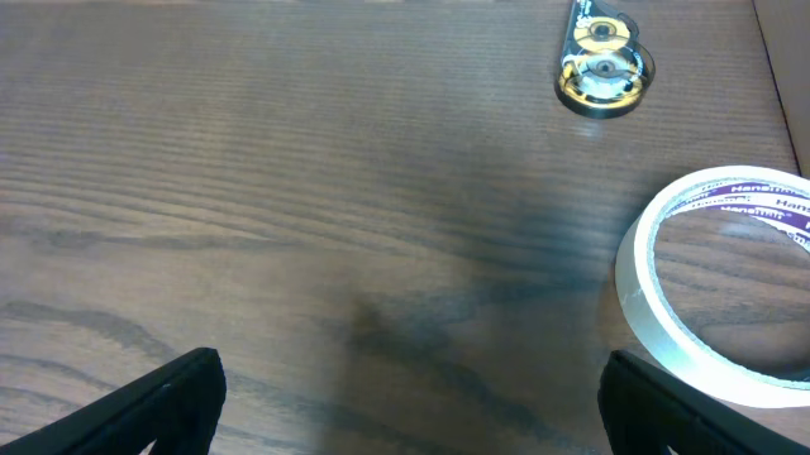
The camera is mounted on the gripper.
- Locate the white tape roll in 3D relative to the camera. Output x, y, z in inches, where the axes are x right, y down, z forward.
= 5.8, -0.6, 6.6
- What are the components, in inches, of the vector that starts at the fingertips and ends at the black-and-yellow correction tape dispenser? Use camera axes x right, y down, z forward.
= 4.1, -4.7, 4.6
